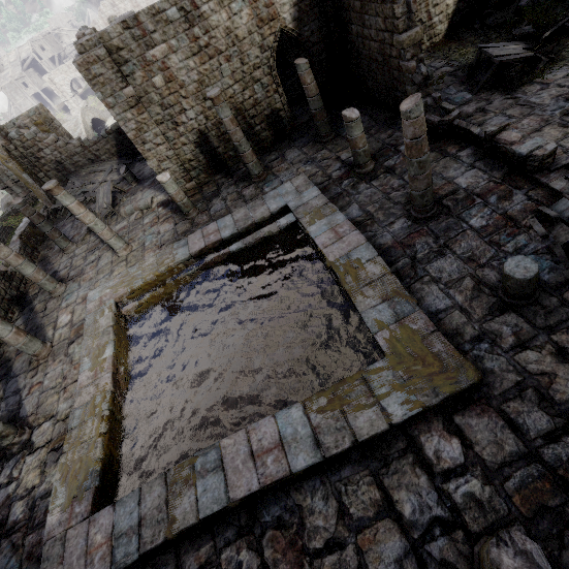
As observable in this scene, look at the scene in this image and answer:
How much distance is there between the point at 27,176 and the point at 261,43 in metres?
18.0

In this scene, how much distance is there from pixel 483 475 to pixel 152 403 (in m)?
8.23

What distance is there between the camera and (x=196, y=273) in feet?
41.1

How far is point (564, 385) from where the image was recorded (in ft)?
19.3

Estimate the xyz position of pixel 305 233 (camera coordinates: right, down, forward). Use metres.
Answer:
(0.69, -1.69, 10.82)

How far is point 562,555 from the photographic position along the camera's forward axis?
4776 mm

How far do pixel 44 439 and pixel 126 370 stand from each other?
9.23 feet

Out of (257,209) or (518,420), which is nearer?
(518,420)

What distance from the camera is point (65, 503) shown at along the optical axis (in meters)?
8.11

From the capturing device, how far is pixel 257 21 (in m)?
13.1

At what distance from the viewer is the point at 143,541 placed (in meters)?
6.83

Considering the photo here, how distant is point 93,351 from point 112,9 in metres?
58.4

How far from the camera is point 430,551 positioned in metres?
5.34

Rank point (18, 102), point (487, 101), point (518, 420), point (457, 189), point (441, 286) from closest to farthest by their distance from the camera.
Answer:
point (518, 420), point (441, 286), point (457, 189), point (487, 101), point (18, 102)

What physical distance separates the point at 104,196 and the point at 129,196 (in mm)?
1325

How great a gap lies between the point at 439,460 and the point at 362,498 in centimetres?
151

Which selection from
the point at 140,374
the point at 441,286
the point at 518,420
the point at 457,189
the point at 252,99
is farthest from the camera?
the point at 252,99

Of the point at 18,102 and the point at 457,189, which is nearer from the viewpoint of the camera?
the point at 457,189

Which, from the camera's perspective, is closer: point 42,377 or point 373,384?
point 373,384

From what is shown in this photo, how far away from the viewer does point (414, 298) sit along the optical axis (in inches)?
302

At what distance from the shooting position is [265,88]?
1485 cm

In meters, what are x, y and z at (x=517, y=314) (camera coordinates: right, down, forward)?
(4.90, 0.62, 6.89)

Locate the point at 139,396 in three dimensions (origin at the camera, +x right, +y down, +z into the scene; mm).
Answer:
(-4312, 3310, 10154)
